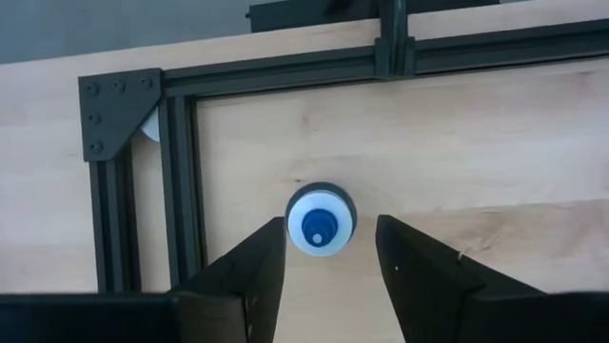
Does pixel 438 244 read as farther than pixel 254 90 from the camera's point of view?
No

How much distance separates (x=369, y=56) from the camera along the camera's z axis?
20.5cm

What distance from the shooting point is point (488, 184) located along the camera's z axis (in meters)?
0.215

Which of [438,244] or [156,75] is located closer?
[438,244]

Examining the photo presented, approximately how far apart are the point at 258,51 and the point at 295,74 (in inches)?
1.56

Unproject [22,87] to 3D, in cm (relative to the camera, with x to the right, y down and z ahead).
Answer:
(-22.6, -6.9, 24.3)

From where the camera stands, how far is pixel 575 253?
20.9 cm

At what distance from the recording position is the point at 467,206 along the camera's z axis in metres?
0.215

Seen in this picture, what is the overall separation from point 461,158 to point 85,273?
0.289 m

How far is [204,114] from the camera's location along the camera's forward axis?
23.2cm

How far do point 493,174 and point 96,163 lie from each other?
0.918 feet

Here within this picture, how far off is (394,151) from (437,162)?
0.031m

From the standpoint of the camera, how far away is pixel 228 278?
2.46 inches

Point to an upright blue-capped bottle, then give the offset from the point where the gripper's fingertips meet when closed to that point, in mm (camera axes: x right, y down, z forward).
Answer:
(320, 219), offset (-5, -1, 17)

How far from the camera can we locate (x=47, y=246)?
0.233m

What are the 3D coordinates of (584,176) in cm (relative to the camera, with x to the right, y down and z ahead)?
(19.1, 0.2, 20.9)

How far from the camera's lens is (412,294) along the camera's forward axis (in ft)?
0.258
